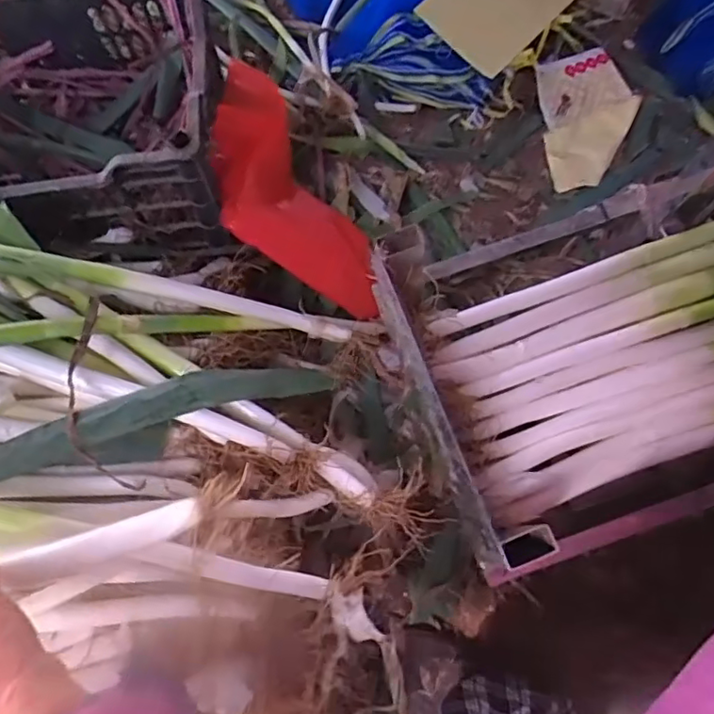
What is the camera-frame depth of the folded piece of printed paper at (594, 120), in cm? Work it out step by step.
Edges: (591, 49), (591, 186)
Physical size parallel to the image plane ≈ 22.9 cm
Size in pixels = 186 - 49 = 137 px
Focal length ≈ 600 px
Depth = focal length * physical size / size in pixels = 600 * 22.9 / 137 = 100.3 cm
